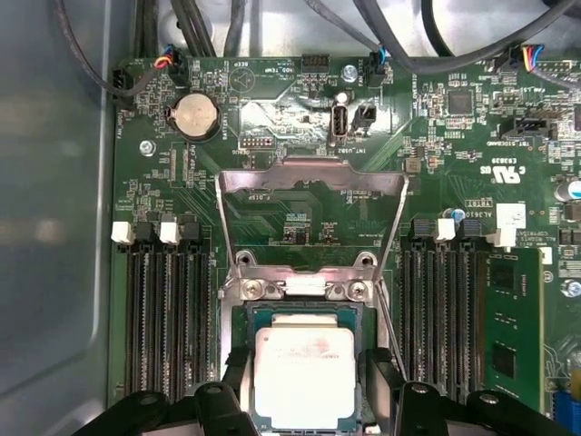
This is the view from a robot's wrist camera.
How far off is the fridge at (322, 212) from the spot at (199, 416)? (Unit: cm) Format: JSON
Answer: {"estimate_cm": null}
